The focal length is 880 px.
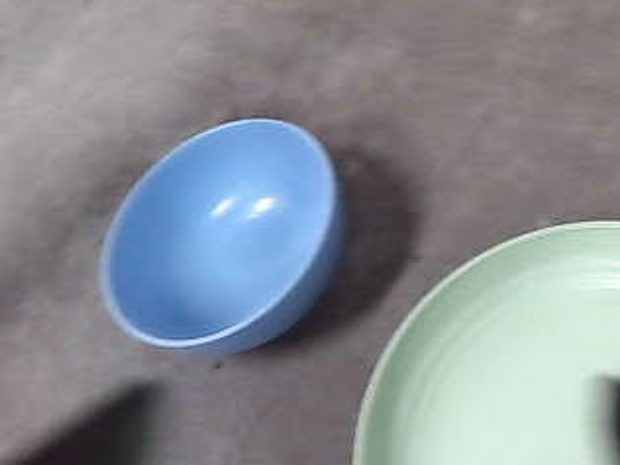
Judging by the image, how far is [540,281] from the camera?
41.3 centimetres

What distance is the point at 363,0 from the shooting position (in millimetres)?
585

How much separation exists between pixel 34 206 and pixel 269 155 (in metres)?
0.210

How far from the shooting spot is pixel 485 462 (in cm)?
38.7

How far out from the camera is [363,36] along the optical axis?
0.567 m

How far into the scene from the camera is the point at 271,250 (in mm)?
495

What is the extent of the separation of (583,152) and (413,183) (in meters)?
0.095

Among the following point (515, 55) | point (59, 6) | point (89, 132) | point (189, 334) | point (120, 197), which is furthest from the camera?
point (59, 6)

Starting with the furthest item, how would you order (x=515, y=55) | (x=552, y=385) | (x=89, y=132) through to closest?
(x=89, y=132)
(x=515, y=55)
(x=552, y=385)

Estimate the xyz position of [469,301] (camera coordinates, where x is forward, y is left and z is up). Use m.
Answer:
(0.419, -0.076, -0.033)

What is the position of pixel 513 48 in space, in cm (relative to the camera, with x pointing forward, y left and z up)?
(50.6, -11.8, 10.8)

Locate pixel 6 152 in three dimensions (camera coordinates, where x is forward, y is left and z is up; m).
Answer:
(0.671, 0.222, 0.060)

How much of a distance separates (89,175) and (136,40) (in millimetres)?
122

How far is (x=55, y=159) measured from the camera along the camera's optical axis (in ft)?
2.097

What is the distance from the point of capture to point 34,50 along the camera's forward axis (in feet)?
2.384

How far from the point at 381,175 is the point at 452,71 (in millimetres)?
79

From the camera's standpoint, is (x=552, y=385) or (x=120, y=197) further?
(x=120, y=197)

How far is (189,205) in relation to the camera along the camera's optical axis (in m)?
0.516

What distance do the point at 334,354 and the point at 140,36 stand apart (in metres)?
0.335

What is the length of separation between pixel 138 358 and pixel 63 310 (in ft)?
0.240

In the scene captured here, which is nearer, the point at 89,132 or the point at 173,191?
the point at 173,191

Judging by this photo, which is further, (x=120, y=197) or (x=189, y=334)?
(x=120, y=197)

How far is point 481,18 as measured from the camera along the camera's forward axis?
52.9cm
